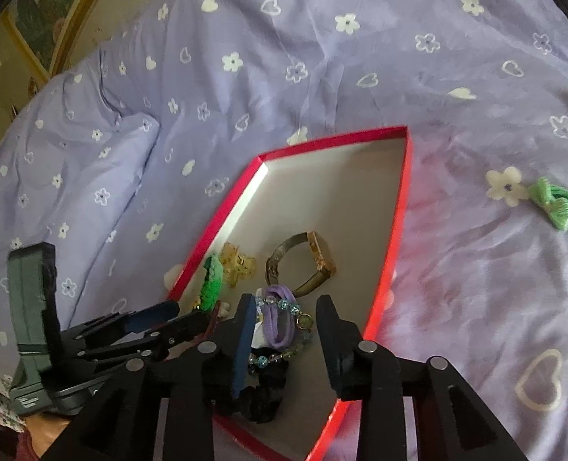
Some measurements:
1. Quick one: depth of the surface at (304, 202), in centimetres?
25.8 cm.
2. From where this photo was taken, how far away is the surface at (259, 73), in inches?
15.9 in.
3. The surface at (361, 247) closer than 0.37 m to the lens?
Yes.
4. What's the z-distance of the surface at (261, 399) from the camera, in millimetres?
128 mm.
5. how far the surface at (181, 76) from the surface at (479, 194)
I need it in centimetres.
62.1 cm.
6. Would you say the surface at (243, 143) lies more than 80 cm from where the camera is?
No.
